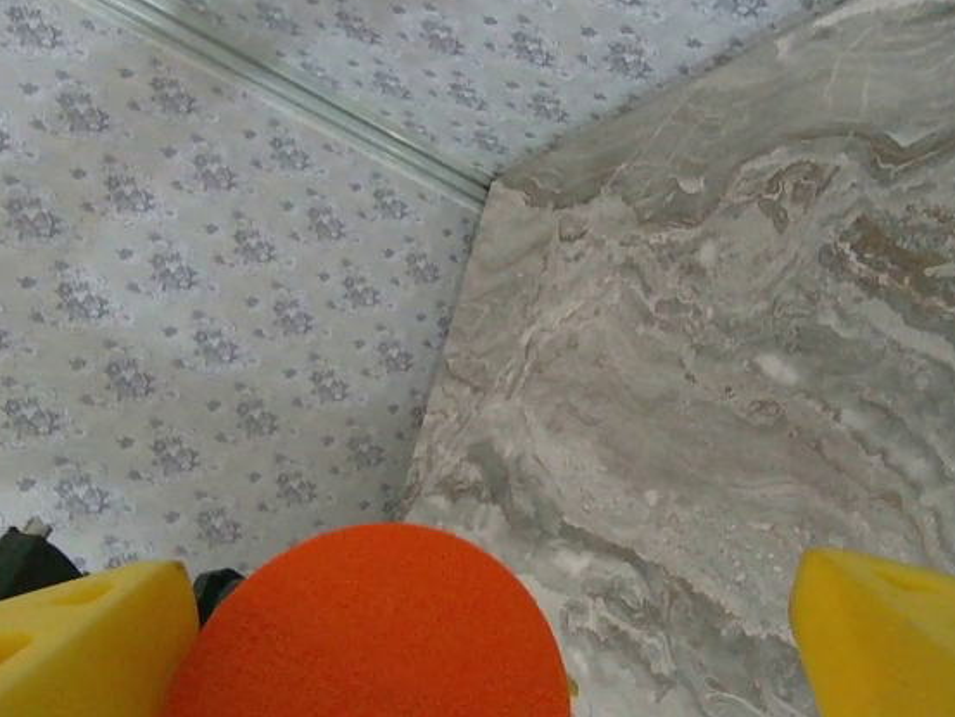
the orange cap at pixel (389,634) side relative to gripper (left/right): left
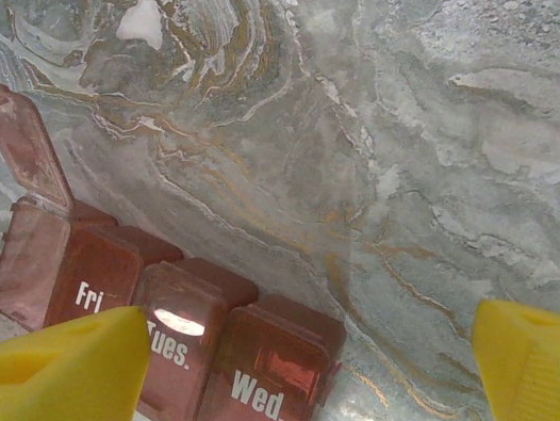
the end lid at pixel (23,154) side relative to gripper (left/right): left
